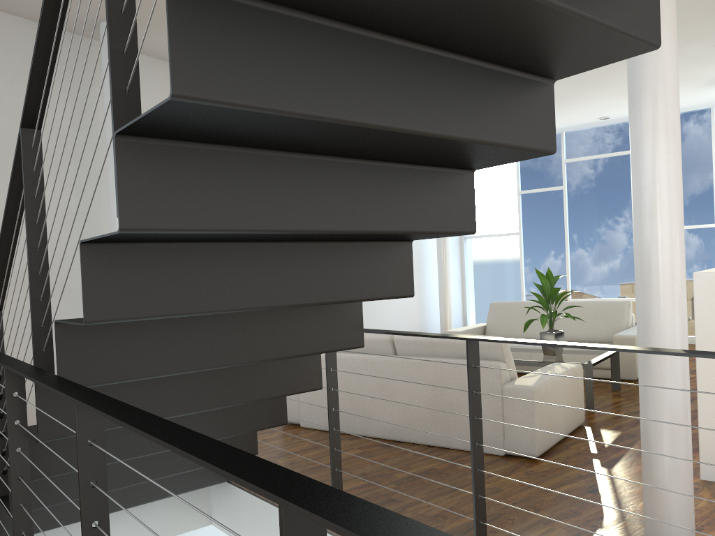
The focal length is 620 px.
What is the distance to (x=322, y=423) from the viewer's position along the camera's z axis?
357 centimetres

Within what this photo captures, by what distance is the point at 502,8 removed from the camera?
1006 millimetres

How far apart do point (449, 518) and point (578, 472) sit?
747 millimetres

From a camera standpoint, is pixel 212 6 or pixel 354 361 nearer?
pixel 212 6

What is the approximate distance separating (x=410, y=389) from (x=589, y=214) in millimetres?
4656

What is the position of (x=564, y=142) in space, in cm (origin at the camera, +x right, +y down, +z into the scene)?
(238, -163, 713)

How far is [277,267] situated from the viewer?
5.01ft

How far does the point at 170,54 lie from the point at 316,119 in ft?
0.84

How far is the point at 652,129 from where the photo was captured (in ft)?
6.30

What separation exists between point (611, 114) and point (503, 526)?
5371 mm

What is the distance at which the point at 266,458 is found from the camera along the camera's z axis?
10.2ft

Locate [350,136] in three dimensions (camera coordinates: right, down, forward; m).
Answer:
(-0.01, -0.27, 1.14)

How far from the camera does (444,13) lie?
102 centimetres

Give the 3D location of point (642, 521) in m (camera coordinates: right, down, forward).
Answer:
(0.98, 0.82, 2.14)

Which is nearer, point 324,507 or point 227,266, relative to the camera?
point 324,507

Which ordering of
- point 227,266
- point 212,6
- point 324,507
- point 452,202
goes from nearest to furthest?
point 324,507 < point 212,6 < point 227,266 < point 452,202

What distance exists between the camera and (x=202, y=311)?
1.40 meters

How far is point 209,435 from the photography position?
2193 mm

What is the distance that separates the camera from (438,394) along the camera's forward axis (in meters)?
3.12

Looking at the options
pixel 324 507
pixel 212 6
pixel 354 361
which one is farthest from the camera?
pixel 354 361

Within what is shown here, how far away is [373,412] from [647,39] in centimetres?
250

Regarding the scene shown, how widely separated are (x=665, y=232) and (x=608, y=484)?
1139 mm
